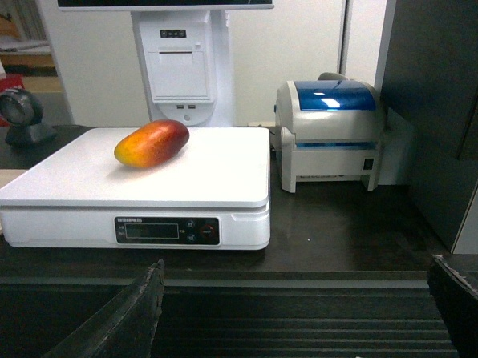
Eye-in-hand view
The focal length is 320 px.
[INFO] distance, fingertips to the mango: 0.393 m
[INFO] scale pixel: (160, 180)
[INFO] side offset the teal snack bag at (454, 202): not in frame
